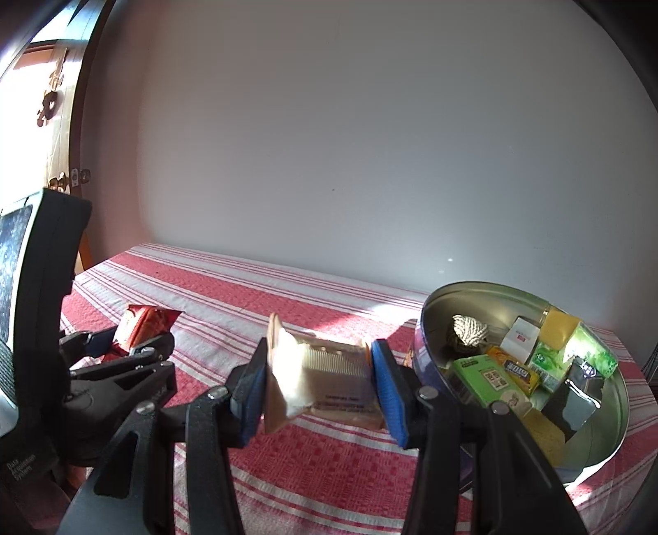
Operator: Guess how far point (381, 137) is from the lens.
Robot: 12.1 in
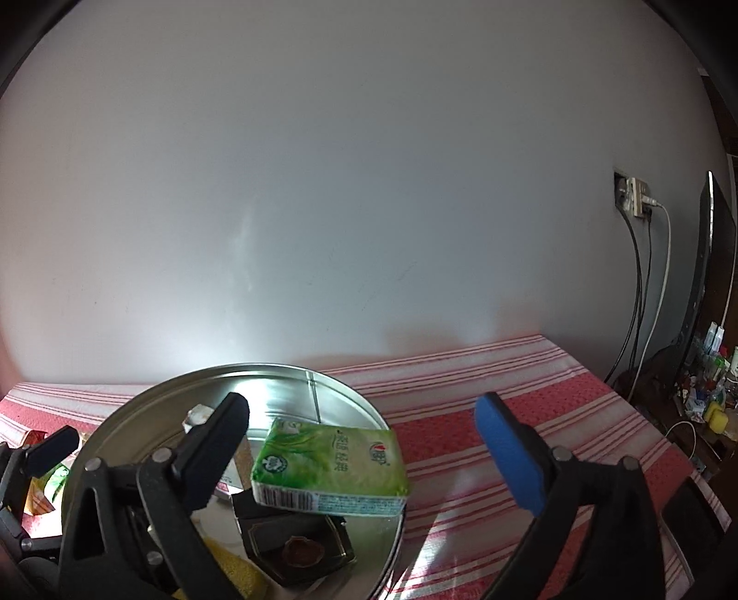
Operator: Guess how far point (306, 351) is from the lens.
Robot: 13.7 in
